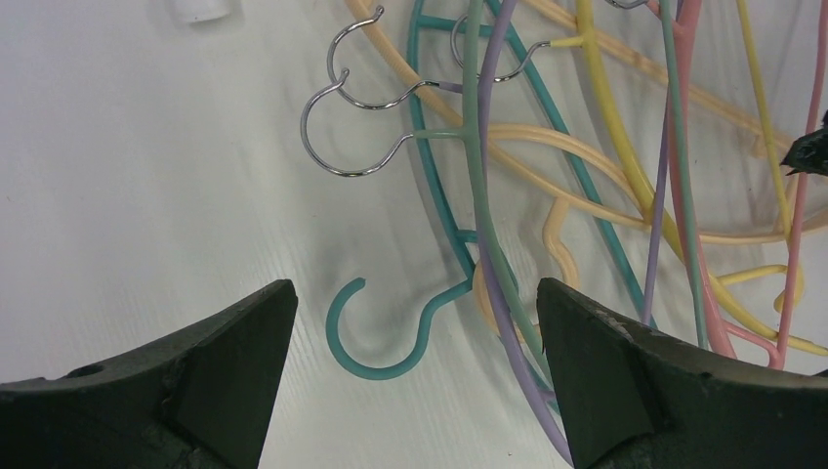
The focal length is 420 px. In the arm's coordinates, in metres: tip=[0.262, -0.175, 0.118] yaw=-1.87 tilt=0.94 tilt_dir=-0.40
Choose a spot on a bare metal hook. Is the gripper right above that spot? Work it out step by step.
Bare metal hook: pixel (335, 87)
Spot straight below the gripper: (394, 275)
Offset right in the picture ≈ -0.034 m
Offset up in the picture ≈ 0.112 m
Picture right, in the arm's axes = (cos(yaw), sin(yaw)) = (cos(-1.87), sin(-1.87)) = (-0.295, -0.956)
Picture up, in the arm's axes = (-sin(yaw), cos(yaw)) = (0.956, -0.295)
Move = offset right · picture right + offset up · picture up = -0.034 · (-0.295, -0.956) + 0.112 · (0.956, -0.295) = (0.117, -0.001) m
Target = tip + move = (0.262, -0.175) + (0.117, -0.001) = (0.379, -0.176) m
Length of the move = √(0.117² + (-0.001)²) = 0.117 m
Lined up (within 0.02 m)? 0.117 ≥ 0.02, so no
